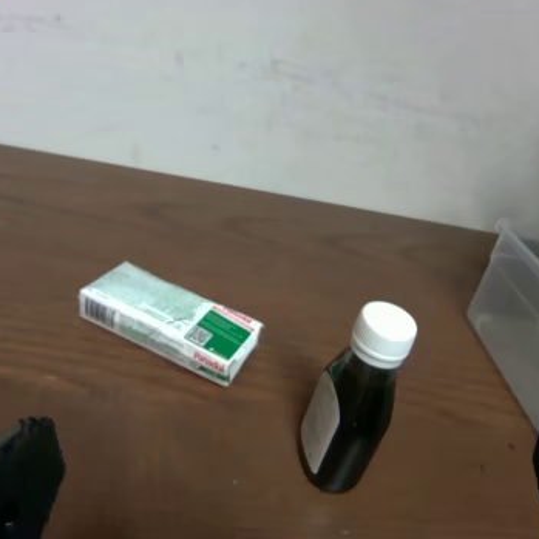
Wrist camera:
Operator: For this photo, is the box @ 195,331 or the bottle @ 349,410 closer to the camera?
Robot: Closer: the bottle
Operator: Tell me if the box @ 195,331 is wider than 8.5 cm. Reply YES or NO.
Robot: NO.
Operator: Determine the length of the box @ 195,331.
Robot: I'd say 12.3 cm.
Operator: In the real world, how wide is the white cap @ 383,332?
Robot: Probably around 2.9 cm.
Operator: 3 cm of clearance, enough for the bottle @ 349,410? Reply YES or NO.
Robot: NO.
